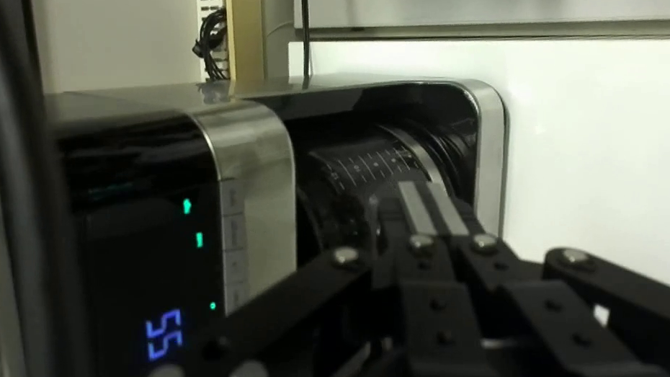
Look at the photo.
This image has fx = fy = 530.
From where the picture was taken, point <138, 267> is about 203 mm away.
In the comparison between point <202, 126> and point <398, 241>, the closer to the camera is point <398, 241>.
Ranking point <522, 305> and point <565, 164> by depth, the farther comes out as point <565, 164>.
